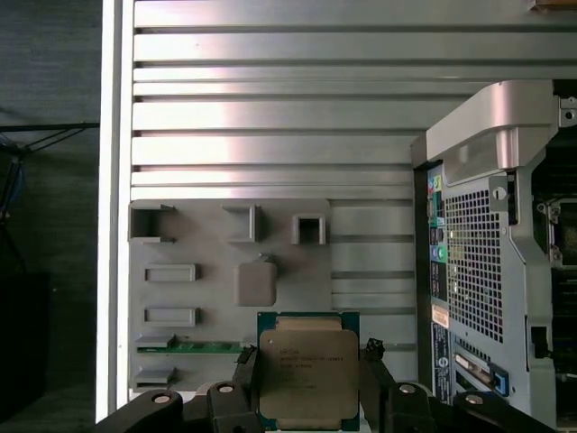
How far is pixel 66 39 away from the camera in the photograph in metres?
1.280

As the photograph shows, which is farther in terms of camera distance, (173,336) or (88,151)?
(88,151)

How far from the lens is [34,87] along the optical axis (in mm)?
1275

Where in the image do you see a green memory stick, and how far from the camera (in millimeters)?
(194, 346), 372 millimeters

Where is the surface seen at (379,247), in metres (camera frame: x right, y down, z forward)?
(0.101, 0.029, 0.394)

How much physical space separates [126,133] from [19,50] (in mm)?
1295

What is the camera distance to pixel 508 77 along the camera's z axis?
0.399 m

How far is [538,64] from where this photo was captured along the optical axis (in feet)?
1.310

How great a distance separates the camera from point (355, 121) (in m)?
0.399

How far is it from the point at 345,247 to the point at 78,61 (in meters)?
1.345

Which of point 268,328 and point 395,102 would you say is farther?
point 395,102

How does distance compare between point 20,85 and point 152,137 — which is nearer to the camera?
point 152,137

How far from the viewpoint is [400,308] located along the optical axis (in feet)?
1.282

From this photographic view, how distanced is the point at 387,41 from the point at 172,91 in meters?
0.250

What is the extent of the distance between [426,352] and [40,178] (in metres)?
1.376

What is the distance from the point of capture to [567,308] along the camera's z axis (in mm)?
368

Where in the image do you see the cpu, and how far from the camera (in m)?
(308, 374), 0.153 m

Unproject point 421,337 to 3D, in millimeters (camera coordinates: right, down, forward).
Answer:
(140, 121, 371)

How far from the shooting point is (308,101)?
0.400m
